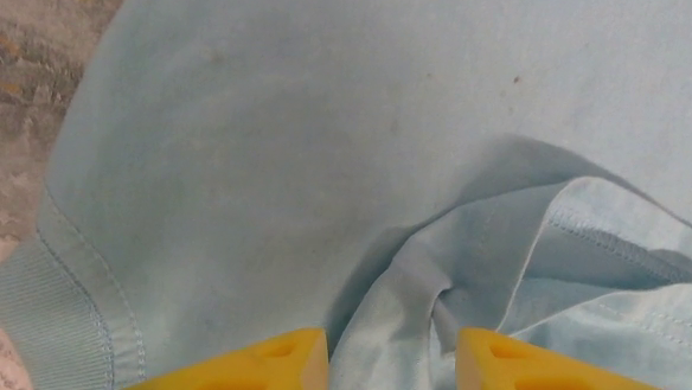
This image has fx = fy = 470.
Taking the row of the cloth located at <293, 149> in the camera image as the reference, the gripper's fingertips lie below it.
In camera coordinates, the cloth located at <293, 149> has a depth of 12.6 cm.
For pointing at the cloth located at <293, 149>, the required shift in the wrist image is up.
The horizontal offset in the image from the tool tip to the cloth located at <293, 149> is 2.7 cm to the left.
